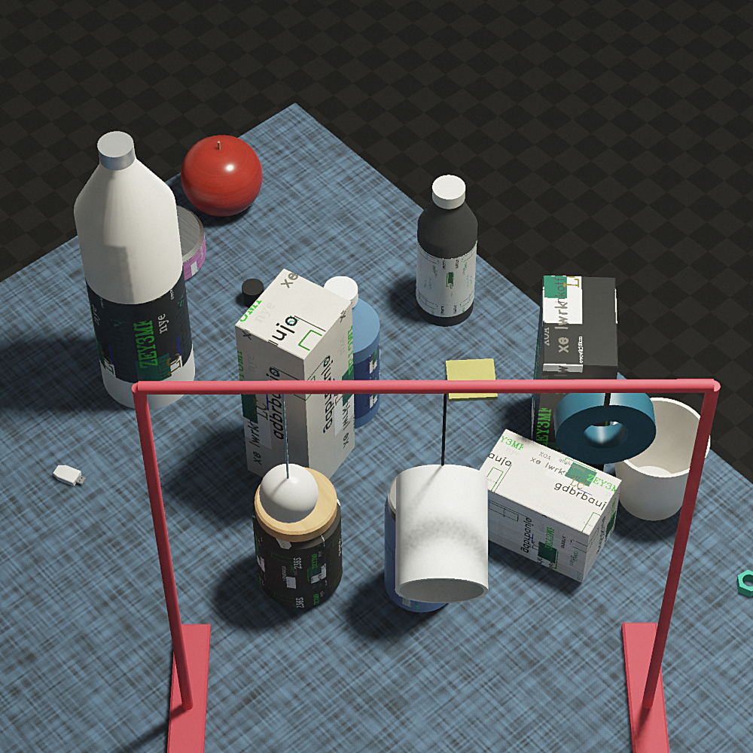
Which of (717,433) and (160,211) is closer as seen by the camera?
(160,211)

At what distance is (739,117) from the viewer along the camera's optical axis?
10.761 feet

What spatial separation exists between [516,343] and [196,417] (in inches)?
12.42

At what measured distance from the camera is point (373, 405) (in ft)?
6.301

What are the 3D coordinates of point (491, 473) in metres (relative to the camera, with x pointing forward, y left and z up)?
(1.800, -0.100, -0.084)

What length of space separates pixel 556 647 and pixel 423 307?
1.259ft

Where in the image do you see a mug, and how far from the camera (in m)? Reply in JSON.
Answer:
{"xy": [441, 534], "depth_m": 1.441}

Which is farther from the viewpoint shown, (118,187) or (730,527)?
(730,527)

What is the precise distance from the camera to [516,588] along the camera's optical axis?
182.0 cm

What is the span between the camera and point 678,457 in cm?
187.2

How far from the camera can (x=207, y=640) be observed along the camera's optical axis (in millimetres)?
1775

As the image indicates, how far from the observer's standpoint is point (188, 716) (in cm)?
173.0

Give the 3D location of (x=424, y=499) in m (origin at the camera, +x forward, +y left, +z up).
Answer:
(1.453, -0.034, -0.087)

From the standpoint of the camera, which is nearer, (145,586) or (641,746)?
(641,746)

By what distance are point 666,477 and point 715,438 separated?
1.130m

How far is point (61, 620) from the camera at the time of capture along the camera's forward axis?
1801 mm

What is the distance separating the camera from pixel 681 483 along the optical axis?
1805mm

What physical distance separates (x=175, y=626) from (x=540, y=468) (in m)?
0.368

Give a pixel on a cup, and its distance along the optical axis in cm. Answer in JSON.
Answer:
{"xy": [660, 458], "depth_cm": 188.6}
